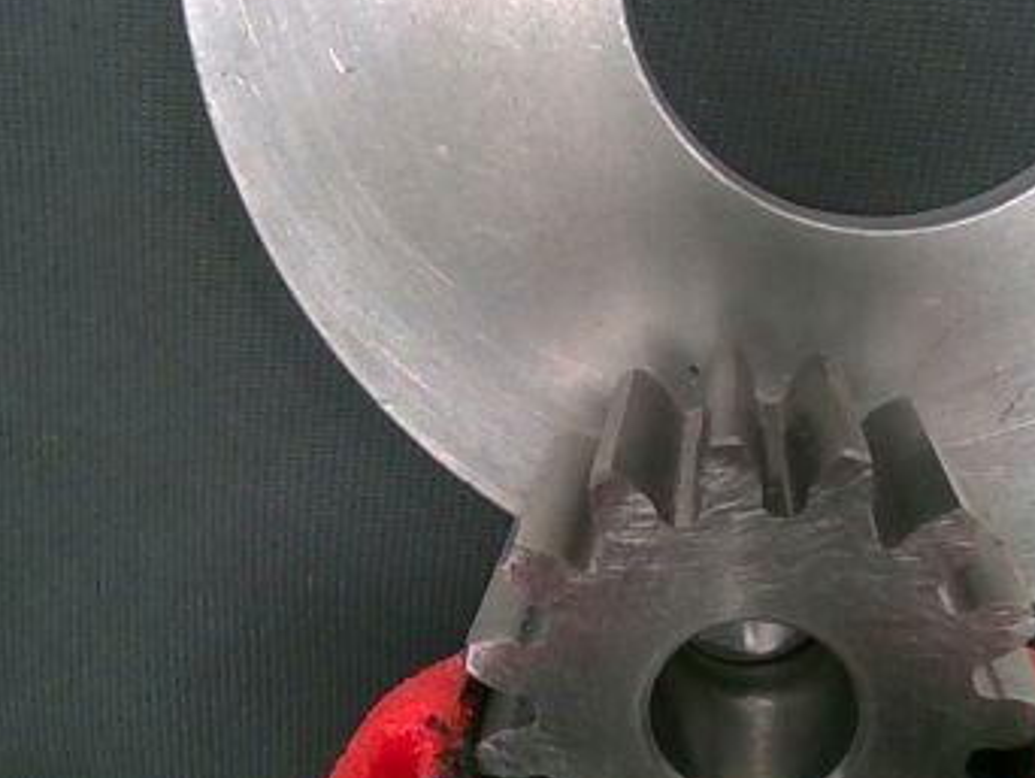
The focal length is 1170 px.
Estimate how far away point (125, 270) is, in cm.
13.0
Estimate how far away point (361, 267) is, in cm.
12.3
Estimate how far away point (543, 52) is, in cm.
11.4
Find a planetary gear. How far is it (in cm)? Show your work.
Location: (664, 585)
Edges: (511, 543), (973, 750)
Apparent size = √((973 - 511)² + (750 - 543)²) = 506 px
True size ≈ 3.5 cm
Depth = focal length × true size / apparent size = 1170 × 3.5 / 506 = 8.1 cm
